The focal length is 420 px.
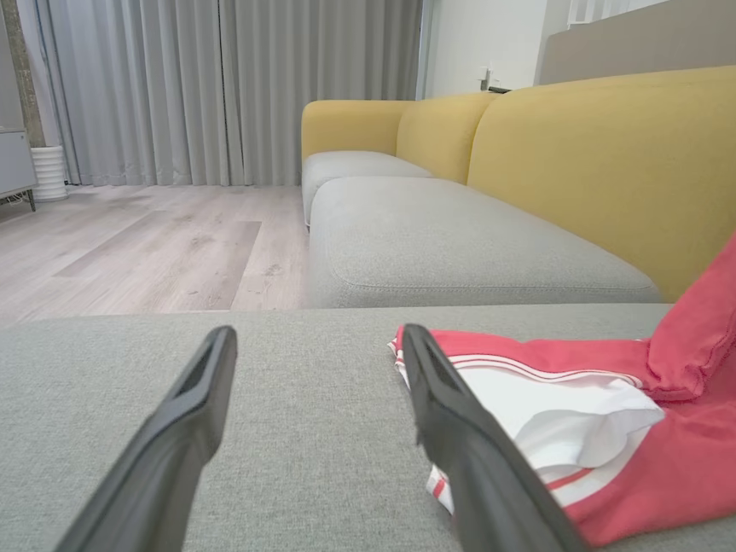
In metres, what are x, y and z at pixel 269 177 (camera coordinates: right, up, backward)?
(-0.861, 0.852, -3.591)

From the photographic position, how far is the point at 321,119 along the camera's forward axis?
9.079ft

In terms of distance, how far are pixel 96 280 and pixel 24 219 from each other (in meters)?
1.298

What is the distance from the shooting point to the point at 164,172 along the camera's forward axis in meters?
3.431

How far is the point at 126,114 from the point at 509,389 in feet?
12.756

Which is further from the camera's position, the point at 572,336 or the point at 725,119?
the point at 725,119

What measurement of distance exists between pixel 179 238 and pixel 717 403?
2.056m

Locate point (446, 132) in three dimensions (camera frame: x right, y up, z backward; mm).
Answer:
(330, 614, -1877)

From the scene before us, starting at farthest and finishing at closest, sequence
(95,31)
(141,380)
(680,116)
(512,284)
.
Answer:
1. (95,31)
2. (680,116)
3. (512,284)
4. (141,380)

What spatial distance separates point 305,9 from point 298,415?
12.062 feet

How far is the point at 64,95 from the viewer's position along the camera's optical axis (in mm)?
3116

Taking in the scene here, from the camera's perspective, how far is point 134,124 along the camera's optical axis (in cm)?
327.4

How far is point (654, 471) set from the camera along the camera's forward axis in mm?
221

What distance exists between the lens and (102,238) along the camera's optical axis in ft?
6.238

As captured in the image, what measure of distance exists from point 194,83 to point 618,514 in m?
3.793

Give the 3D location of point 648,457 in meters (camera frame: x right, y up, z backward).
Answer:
(0.148, -0.096, -0.227)

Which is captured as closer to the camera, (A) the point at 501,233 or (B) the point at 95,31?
(A) the point at 501,233

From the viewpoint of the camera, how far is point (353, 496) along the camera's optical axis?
21.1 cm

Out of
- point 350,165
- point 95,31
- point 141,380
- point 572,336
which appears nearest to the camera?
point 141,380

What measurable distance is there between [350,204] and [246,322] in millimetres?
705

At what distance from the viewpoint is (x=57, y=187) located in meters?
2.655

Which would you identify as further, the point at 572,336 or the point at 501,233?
the point at 501,233

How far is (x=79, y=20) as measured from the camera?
2982 millimetres
